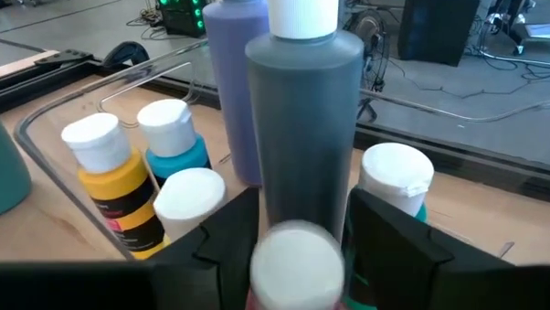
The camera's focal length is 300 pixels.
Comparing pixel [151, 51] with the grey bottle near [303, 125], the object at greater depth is pixel [151, 51].
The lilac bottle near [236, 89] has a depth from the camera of 19.3 centimetres.
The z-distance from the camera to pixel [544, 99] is 176.2 centimetres.
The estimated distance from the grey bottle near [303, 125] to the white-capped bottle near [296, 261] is 5.7 centimetres.
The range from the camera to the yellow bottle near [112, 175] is 15.7 centimetres.
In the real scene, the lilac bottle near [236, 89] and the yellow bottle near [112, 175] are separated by 8.8 centimetres, point to point.
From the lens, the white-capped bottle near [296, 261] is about 8.6 centimetres away.
